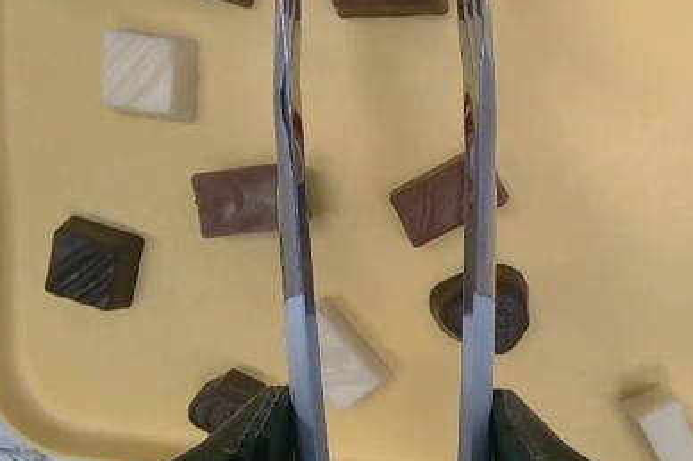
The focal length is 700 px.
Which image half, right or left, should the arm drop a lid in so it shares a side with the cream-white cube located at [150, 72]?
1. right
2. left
2. left

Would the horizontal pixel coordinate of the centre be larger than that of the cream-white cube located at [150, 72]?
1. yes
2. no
1. yes

